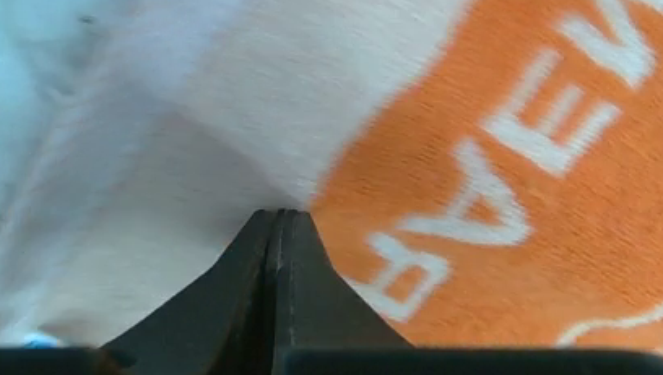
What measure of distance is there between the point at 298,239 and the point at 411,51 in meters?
0.048

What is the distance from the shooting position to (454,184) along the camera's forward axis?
16.2cm

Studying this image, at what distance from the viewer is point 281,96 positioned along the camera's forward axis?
0.472ft

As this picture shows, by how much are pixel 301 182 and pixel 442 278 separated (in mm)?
46

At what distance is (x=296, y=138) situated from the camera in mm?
150

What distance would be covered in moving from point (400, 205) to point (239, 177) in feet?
0.124

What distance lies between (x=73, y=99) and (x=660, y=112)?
12.9cm

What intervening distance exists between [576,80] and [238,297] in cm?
9.7

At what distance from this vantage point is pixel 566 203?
17.0 cm

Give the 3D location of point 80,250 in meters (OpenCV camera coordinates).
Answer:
(-0.055, 0.014, 0.152)

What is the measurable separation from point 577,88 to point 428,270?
0.181 ft

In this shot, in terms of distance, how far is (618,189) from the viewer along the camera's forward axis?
0.171 meters

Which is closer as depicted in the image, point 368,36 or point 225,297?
point 225,297

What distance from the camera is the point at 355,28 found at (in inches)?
5.50

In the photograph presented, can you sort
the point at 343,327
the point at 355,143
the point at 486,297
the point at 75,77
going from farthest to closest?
the point at 486,297 → the point at 355,143 → the point at 75,77 → the point at 343,327

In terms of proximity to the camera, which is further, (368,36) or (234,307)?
(368,36)

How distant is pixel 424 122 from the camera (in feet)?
0.503

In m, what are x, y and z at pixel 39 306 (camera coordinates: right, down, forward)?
(-0.065, 0.026, 0.157)

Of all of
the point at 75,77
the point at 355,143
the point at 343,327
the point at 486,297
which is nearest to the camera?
the point at 343,327

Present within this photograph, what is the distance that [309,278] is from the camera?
104 millimetres

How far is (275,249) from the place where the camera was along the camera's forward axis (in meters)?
0.120

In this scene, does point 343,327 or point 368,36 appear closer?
point 343,327

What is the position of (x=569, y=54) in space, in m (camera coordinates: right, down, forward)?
(0.051, -0.029, 0.151)
